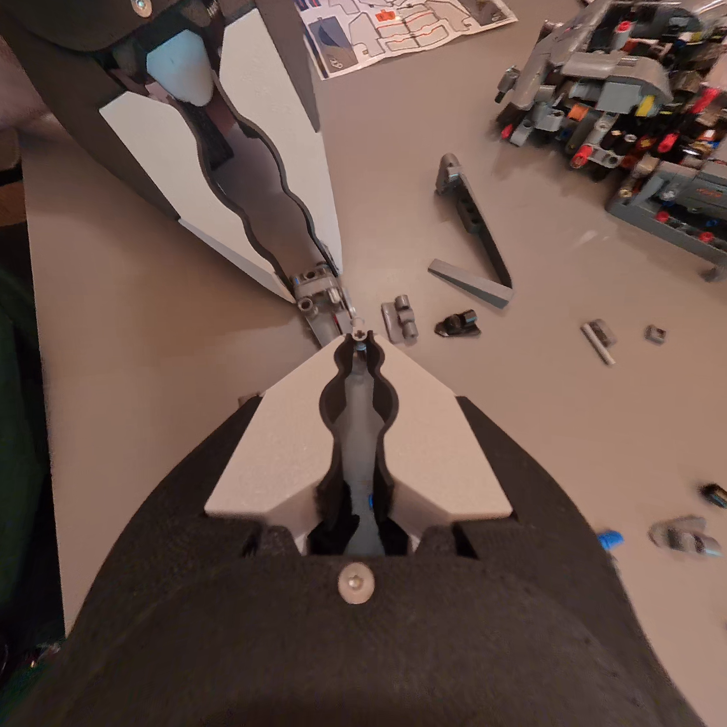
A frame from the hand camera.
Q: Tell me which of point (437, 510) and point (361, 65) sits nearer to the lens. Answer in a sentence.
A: Point (437, 510) is in front.
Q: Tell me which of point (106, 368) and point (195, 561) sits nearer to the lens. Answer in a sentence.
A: Point (195, 561) is in front.
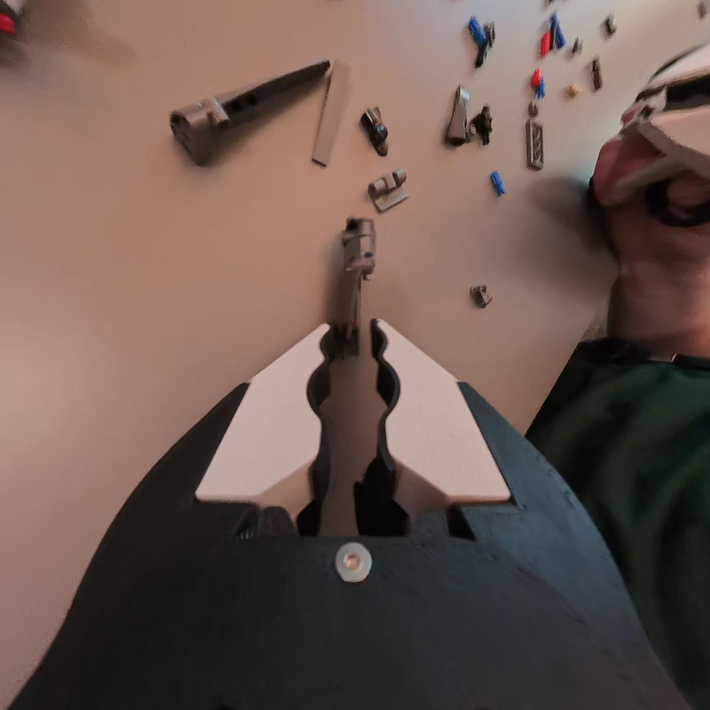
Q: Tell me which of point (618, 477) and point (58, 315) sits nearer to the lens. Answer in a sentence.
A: Point (58, 315) is in front.
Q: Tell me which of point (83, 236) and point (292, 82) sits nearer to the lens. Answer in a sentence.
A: Point (83, 236) is in front.
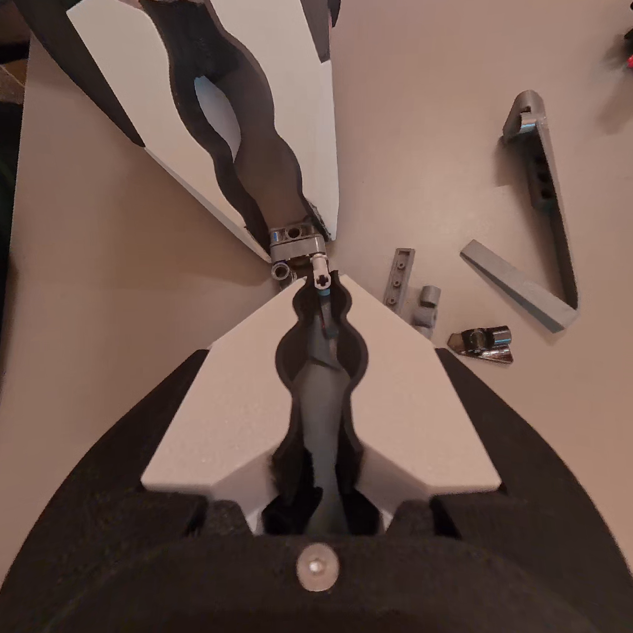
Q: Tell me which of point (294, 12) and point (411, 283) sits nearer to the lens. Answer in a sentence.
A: Point (294, 12) is in front.
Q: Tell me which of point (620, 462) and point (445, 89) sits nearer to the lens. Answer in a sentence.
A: Point (620, 462) is in front.
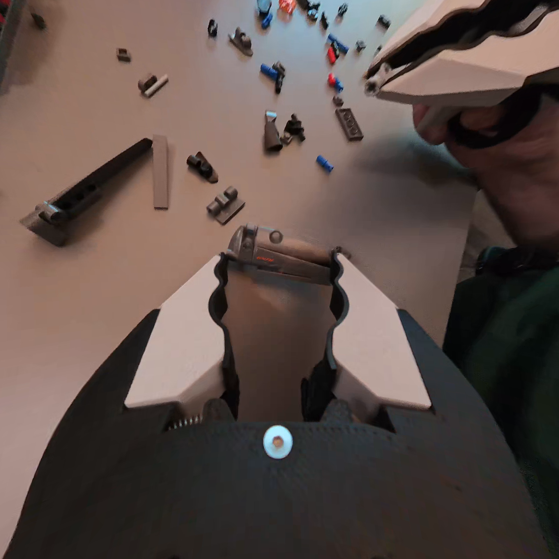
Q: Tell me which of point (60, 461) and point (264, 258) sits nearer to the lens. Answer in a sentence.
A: Point (60, 461) is in front.
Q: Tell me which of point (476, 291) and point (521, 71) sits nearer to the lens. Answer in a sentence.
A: Point (521, 71) is in front.
